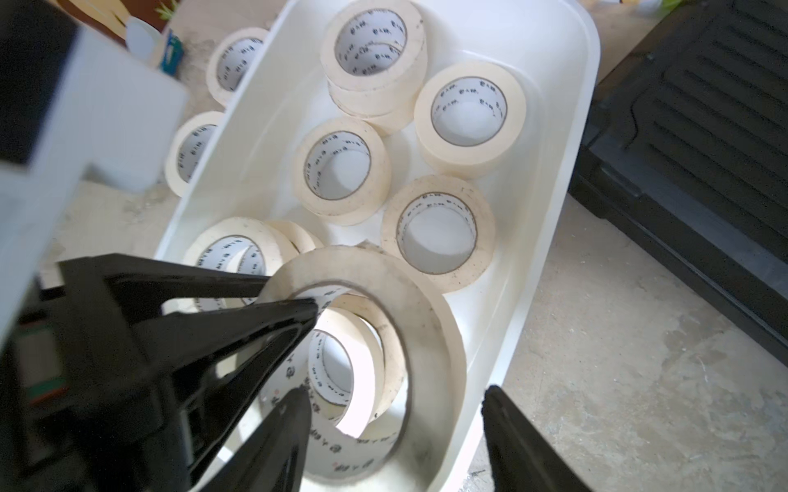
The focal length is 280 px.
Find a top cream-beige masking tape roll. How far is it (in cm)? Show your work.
Position in the image: (433, 193)
Edge pixels: (396, 193), (490, 263)
Size in pixels = sqrt((490 - 396)^2 + (263 - 193)^2) = 117 px
Real size ≈ 11.5 cm
Distance from the camera = focal length * real size / size in pixels = 280 * 11.5 / 117 = 27.5 cm
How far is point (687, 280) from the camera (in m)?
0.252
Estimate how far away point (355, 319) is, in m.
0.256
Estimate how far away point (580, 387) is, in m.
0.264
